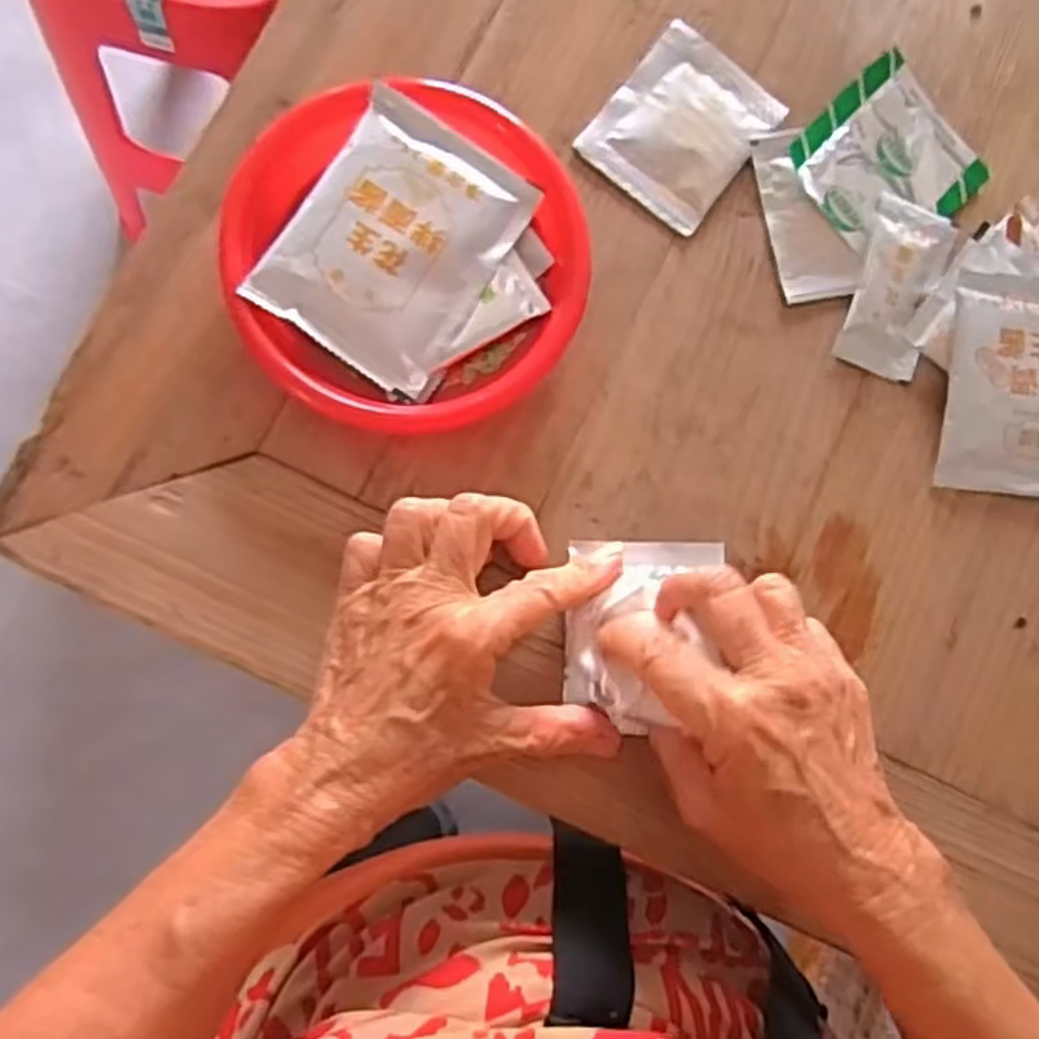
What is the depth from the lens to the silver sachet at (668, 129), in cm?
40.5
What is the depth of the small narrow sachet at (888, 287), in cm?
40.5
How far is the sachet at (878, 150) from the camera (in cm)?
40.9
